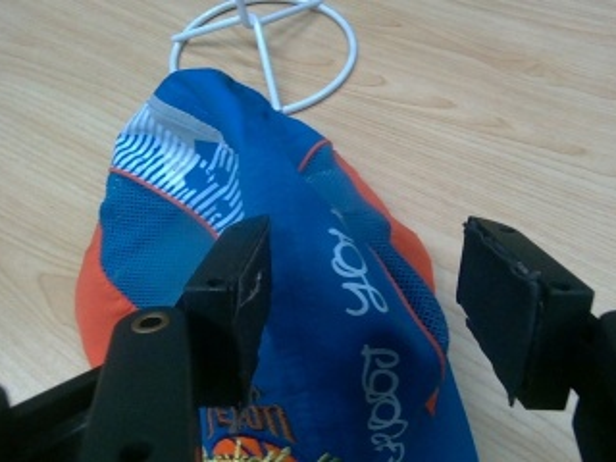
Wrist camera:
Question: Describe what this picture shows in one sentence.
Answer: Two black gripper jaws are positioned around a blue and orange fabric item with mesh panels and white lettering, with a white wire stand behind it on a light wood-grain surface.

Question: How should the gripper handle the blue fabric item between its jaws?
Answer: Close the jaws gently on a fold of the soft fabric and lift slowly so it doesn't slip.

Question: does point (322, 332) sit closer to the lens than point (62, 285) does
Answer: Yes.

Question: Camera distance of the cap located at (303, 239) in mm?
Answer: Approximately 119 millimetres.

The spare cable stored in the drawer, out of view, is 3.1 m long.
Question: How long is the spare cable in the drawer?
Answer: The spare cable is 3.1 m long.

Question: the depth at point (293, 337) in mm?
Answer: Approximately 111 millimetres.

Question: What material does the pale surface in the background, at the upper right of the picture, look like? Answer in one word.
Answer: Wood

